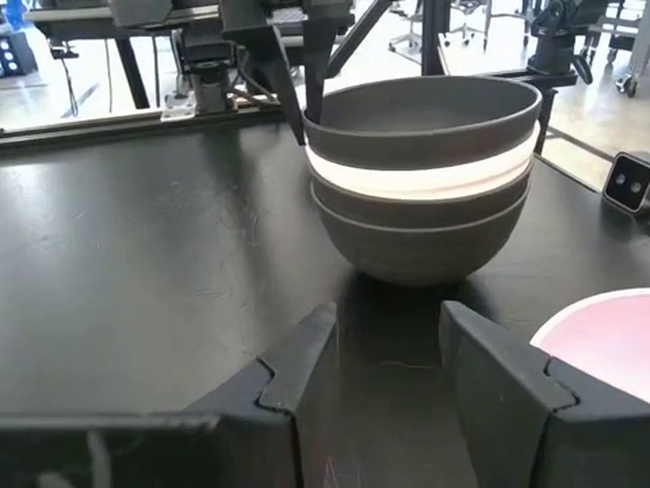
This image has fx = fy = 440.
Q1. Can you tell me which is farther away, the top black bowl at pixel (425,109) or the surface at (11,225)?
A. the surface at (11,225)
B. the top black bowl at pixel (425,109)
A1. A

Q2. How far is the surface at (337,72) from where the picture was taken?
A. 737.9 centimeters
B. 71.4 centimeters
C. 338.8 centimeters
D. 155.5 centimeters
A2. B

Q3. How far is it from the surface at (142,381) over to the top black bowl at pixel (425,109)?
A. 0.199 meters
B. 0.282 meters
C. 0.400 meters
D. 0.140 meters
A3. B

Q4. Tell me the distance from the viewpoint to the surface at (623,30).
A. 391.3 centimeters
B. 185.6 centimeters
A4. A

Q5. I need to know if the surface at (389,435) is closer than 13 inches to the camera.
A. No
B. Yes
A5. B

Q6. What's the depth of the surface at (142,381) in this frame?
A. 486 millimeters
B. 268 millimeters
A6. B

